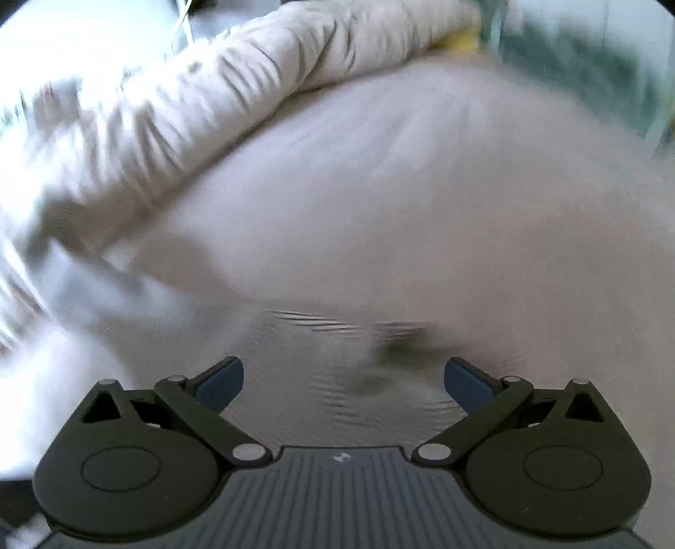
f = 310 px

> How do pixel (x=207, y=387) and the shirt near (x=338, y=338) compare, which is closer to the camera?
pixel (x=207, y=387)
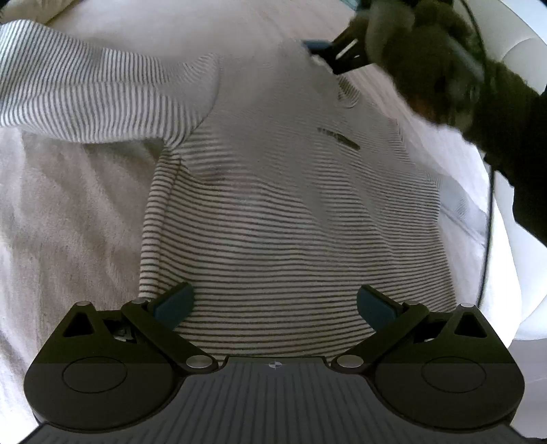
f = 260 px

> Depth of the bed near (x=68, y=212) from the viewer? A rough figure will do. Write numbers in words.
fifteen centimetres
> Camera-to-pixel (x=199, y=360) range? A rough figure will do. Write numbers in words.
six centimetres
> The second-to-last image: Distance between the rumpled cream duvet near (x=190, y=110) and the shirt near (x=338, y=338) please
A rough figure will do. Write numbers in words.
thirty centimetres
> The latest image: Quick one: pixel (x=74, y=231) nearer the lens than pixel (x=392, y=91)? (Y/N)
Y
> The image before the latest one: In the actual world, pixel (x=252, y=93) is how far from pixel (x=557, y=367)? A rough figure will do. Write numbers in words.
forty centimetres
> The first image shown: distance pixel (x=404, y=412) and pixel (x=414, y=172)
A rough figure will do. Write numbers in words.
twenty-one centimetres
